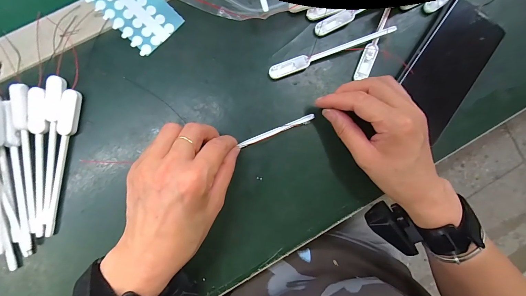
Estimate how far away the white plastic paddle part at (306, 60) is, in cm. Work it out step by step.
Edges: (268, 74), (396, 27)
Physical size ≈ 14.9 cm
Size in pixels = √((396 − 268)² + (74 − 27)²) = 136 px
Focal length ≈ 250 px
Depth = focal length × physical size / size in pixels = 250 × 14.9 / 136 = 27.4 cm
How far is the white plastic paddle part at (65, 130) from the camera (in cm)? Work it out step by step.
Edges: (73, 90), (48, 236)
Physical size ≈ 14.7 cm
Size in pixels = √((73 − 48)² + (236 − 90)²) = 148 px
Depth = focal length × physical size / size in pixels = 250 × 14.7 / 148 = 24.8 cm
